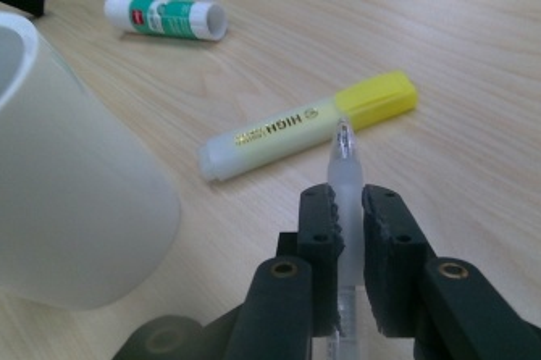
[request] Give me the width of the highlighter, please. Round it. Tell me briefly.
[reply] The highlighter is roughly 0.02 m across.
[request] Estimate the distance that separates the cup @ [78, 199] and the pen @ [346, 181]. Round it. Tell me briefly.
[reply] The cup @ [78, 199] and the pen @ [346, 181] are 0.09 m apart.
[request] the pen @ [346, 181] or the highlighter nearer to camera
Tell me briefly.
[reply] Depth-wise, of the pen @ [346, 181] and the highlighter, the nearer is the pen.
[request] How far does the highlighter extend at its longest? Round it. Tell me briefly.
[reply] The overall length of the highlighter works out to 0.12 m.
